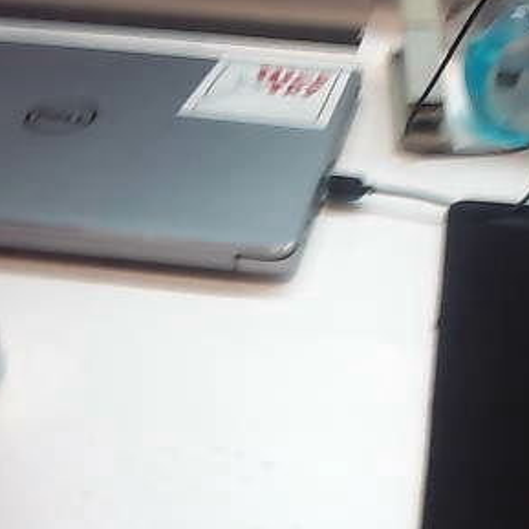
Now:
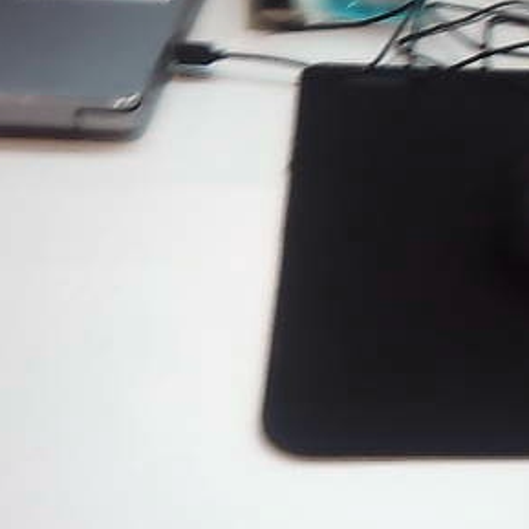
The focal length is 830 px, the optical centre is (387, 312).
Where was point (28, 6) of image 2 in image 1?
[190, 128]
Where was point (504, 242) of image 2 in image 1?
out of view
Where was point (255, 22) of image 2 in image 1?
[402, 145]
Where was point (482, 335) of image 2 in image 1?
out of view
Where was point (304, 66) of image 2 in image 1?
[452, 202]
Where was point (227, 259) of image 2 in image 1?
[375, 433]
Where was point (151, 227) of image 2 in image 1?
[300, 389]
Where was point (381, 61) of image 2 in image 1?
out of view
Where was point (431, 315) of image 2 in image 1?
out of view
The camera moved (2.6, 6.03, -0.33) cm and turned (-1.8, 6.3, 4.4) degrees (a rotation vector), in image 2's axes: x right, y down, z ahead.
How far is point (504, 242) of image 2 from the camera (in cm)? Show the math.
Same point in image 1: out of view, so can't triangulate
Depth ~ 33.0 cm
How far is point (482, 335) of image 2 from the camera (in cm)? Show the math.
Same point in image 1: out of view, so can't triangulate
Depth ~ 29.7 cm
